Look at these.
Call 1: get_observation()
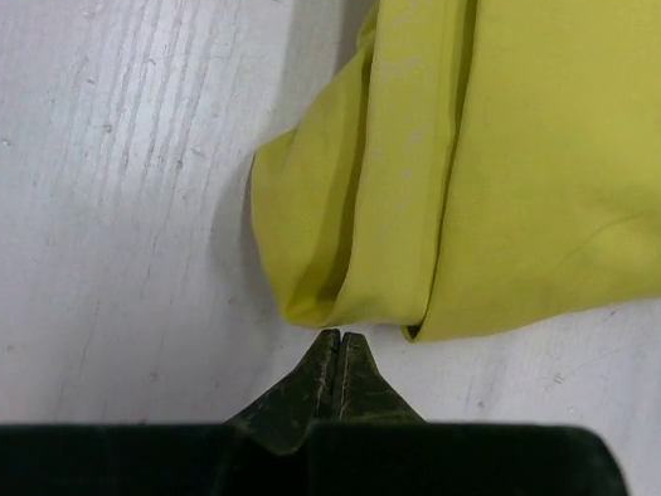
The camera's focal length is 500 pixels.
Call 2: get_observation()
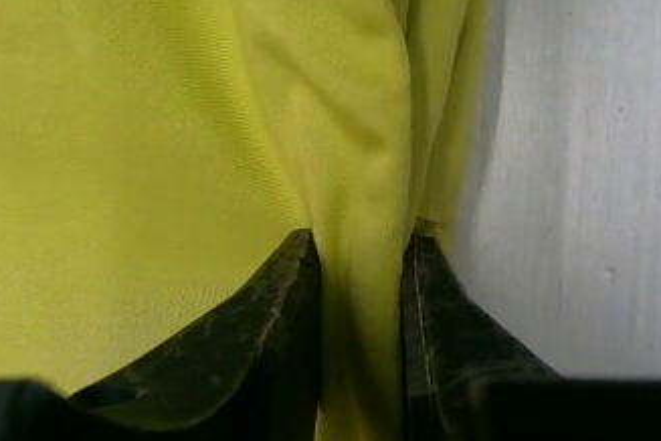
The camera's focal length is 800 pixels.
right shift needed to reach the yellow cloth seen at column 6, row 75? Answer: No.
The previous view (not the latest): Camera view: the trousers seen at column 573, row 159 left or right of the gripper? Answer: Right.
